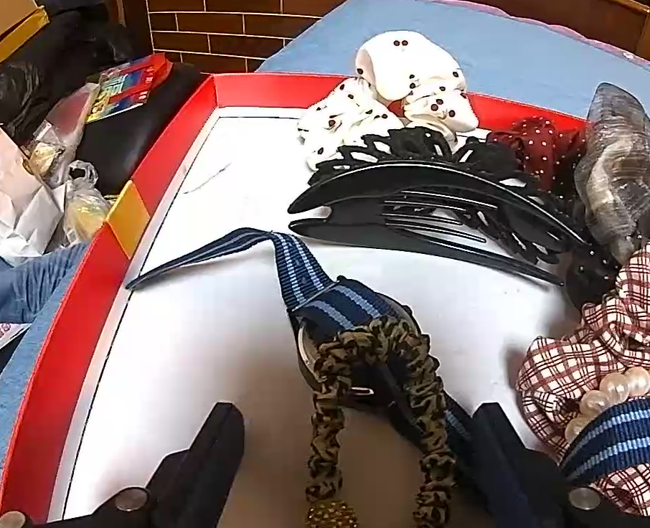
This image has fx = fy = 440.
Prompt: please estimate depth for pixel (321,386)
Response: Around 120 millimeters.

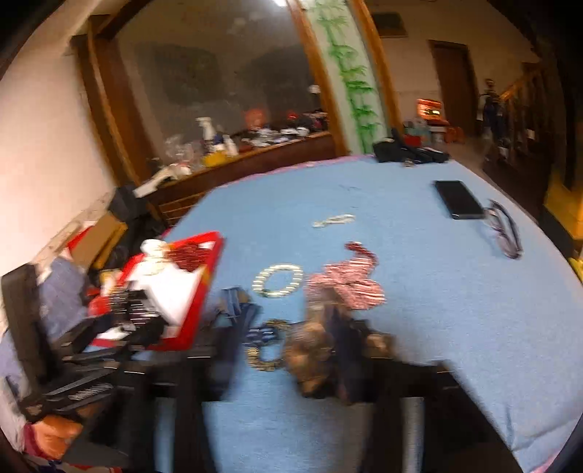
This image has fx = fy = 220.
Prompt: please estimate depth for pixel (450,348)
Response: Around 161 millimeters.

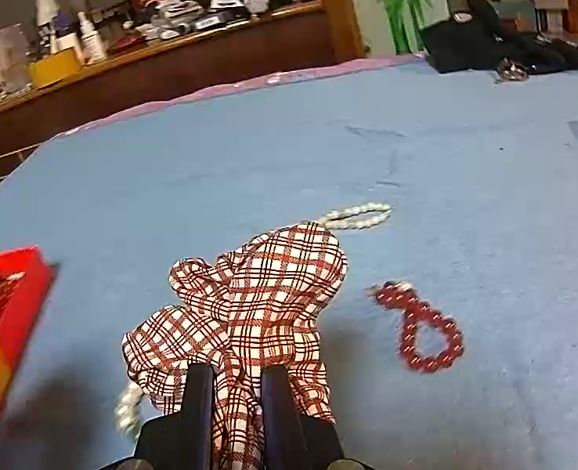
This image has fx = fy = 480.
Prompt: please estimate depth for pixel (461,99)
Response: Around 493 millimeters.

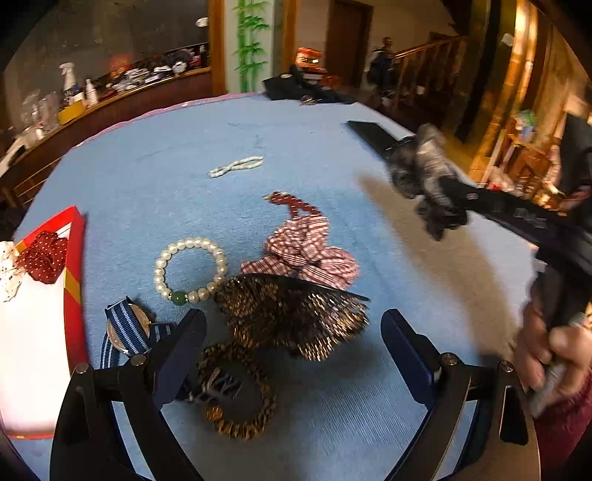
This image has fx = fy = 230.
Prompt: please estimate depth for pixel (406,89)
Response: Around 2213 millimeters.

